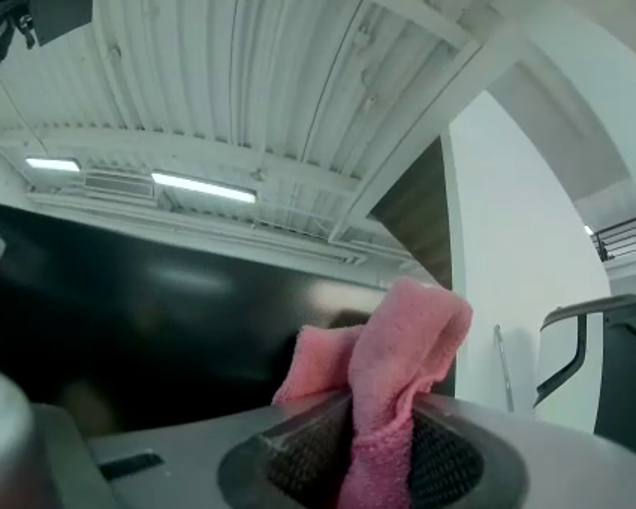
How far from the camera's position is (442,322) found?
91mm

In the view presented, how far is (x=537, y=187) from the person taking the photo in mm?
1541

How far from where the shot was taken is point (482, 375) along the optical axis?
76.2cm

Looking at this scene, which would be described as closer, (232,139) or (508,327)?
(508,327)

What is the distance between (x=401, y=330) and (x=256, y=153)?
8.413 ft

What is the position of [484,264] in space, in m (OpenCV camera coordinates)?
(0.861, 0.032, 0.977)

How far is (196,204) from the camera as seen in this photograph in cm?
345.9

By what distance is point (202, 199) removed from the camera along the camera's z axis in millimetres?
3339

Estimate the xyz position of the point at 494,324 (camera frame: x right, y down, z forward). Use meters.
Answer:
(0.872, 0.338, 0.869)

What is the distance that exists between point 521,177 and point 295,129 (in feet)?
6.849

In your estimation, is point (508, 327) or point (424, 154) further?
point (424, 154)

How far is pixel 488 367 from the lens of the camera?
2.559ft

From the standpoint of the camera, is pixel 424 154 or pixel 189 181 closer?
pixel 424 154

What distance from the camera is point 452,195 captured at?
1159 millimetres

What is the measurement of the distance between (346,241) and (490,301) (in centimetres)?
248.8

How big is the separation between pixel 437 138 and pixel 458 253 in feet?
3.557

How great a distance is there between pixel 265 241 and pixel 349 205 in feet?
4.859

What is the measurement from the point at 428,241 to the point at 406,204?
55.9 centimetres

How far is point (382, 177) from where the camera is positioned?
6.610 feet

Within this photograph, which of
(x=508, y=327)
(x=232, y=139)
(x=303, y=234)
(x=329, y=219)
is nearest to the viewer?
(x=508, y=327)

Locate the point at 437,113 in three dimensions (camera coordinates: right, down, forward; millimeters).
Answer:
(752, -992, 1282)

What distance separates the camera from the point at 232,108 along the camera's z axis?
185.6 cm

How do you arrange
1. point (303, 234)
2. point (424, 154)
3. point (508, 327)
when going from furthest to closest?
point (303, 234) → point (424, 154) → point (508, 327)
